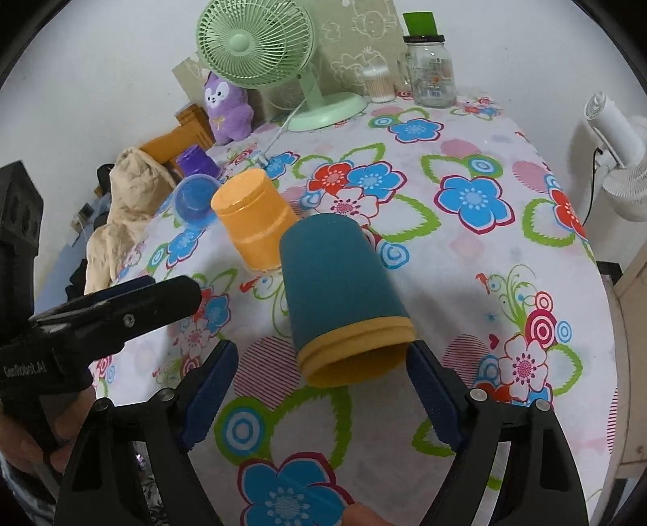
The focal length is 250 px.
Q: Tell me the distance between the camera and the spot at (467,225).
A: 18.5 cm
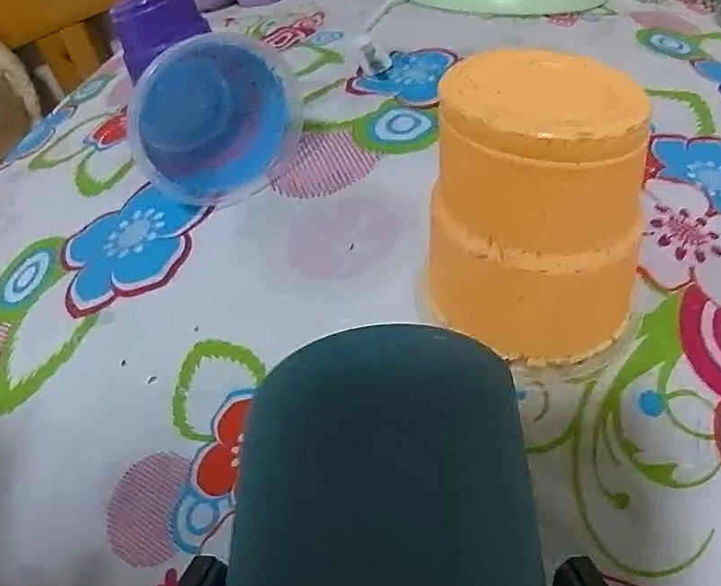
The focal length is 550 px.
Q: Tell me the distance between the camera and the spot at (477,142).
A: 12.1 cm
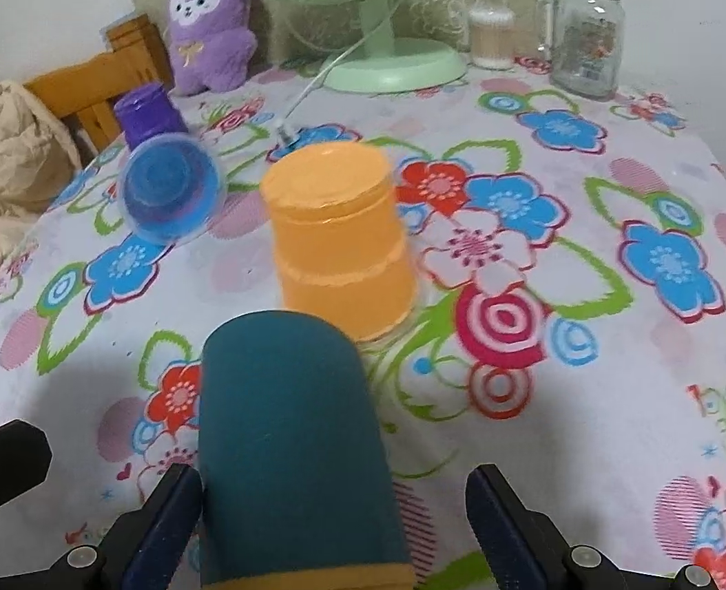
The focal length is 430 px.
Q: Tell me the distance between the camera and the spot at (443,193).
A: 27.7 cm
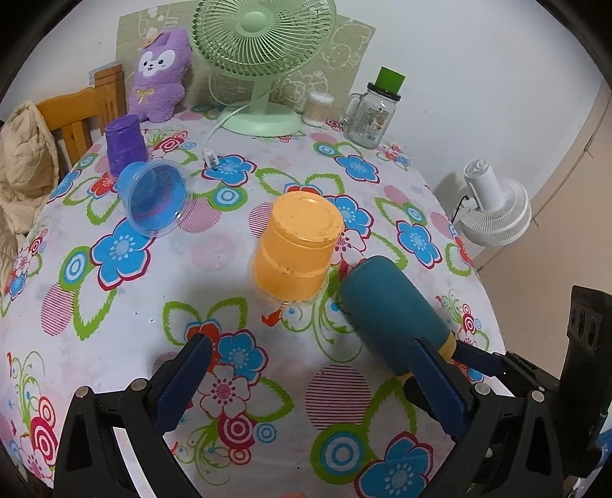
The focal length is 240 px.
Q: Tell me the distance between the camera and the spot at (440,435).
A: 16.3 cm
